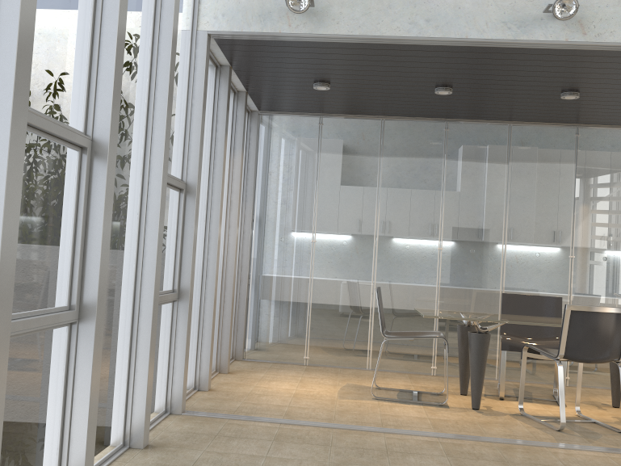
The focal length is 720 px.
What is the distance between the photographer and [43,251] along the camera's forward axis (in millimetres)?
2815

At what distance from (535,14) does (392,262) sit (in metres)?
3.34

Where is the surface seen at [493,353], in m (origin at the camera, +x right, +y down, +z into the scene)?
(1.90, 1.25, 7.56)

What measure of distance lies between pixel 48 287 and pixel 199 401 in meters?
2.74

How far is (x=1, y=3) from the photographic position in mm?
2271

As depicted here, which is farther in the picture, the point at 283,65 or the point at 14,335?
the point at 283,65

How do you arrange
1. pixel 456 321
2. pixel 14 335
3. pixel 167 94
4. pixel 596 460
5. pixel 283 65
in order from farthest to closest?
1. pixel 456 321
2. pixel 283 65
3. pixel 596 460
4. pixel 167 94
5. pixel 14 335

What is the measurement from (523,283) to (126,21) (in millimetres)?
5463

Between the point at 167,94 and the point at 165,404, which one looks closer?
the point at 167,94

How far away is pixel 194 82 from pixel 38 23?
7.87ft

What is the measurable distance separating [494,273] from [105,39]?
5.40 meters

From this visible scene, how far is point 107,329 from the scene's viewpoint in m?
3.64

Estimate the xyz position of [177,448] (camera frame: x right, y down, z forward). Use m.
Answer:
(-0.76, 1.24, 4.09)

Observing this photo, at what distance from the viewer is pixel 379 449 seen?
441cm

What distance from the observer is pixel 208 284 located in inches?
231

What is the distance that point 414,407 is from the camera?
228 inches

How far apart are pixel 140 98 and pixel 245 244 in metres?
3.88

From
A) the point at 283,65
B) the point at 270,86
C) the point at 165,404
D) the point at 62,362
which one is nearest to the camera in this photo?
the point at 62,362

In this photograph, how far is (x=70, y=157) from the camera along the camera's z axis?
9.95 ft

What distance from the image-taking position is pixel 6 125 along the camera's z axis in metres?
2.25

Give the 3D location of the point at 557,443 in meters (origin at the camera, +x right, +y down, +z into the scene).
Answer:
(1.64, 1.40, 4.87)

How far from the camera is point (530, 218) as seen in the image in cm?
758

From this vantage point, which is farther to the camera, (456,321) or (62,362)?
(456,321)
